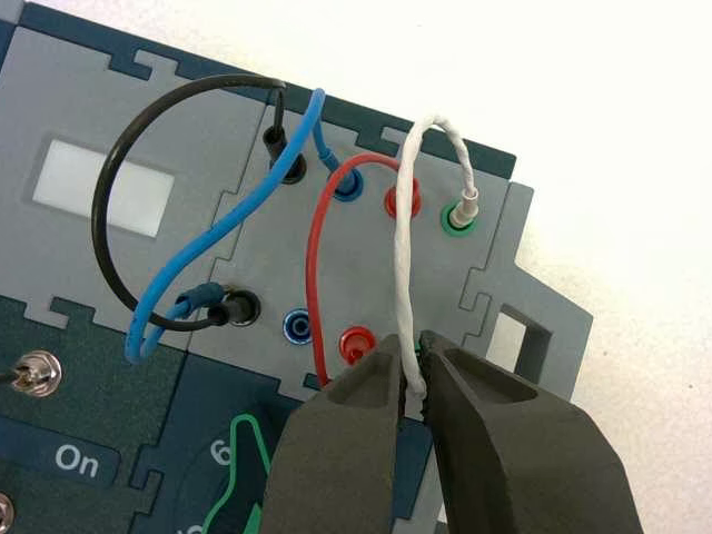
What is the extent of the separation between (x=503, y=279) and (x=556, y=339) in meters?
0.031

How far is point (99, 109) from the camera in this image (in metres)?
0.185

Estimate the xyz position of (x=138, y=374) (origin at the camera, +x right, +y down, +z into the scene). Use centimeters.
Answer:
(-8.1, 4.0, 18.0)

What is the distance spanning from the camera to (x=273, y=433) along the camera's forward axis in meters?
0.171

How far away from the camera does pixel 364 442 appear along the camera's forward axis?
0.075 metres

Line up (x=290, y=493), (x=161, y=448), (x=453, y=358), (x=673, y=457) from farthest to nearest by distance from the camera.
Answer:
(x=673, y=457) > (x=161, y=448) > (x=453, y=358) > (x=290, y=493)

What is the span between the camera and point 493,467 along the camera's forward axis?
0.240 ft

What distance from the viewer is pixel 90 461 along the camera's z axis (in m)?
0.179

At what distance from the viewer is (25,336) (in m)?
0.181

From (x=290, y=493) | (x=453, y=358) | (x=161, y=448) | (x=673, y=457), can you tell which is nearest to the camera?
(x=290, y=493)

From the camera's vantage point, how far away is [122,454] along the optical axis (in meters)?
0.179

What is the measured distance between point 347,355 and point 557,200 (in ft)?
0.553

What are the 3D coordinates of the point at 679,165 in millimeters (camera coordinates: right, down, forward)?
(193, -61, 270)

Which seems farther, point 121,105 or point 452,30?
point 452,30

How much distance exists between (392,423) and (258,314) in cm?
10.7

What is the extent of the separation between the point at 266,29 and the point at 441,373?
0.234 m

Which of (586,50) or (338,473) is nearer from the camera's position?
(338,473)

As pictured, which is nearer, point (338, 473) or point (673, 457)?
point (338, 473)

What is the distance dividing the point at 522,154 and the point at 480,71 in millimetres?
54

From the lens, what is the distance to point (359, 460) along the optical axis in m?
0.071

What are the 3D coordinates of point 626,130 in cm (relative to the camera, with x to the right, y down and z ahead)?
(16.1, -8.1, 27.1)

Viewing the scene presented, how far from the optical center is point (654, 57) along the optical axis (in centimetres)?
26.9

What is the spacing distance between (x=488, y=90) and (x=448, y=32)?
0.041 meters
